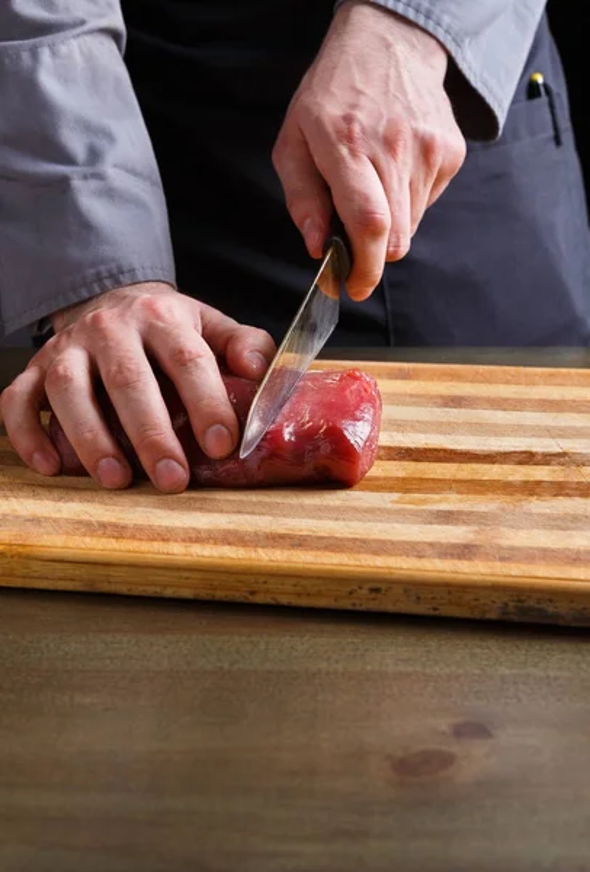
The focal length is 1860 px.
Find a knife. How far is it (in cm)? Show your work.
Position in the image: (301, 339)
Endpoints: (243, 458), (345, 231)
Apparent span = √((345 − 243)² + (458 − 231)²) = 249 px
Actual span ≈ 13.7 cm
Depth = focal length × actual span ÷ apparent span = 1860 × 13.7 ÷ 249 = 102.3 cm
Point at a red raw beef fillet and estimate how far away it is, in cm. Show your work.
Position in the image: (285, 448)
Endpoints: (58, 448), (378, 428)
Apparent span = √((378 − 58)² + (448 − 428)²) = 321 px
Actual span ≈ 17.0 cm
Depth = focal length × actual span ÷ apparent span = 1860 × 17.0 ÷ 321 = 98.5 cm
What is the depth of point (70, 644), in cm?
86.3
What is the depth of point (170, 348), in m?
1.013
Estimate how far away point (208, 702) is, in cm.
82.3
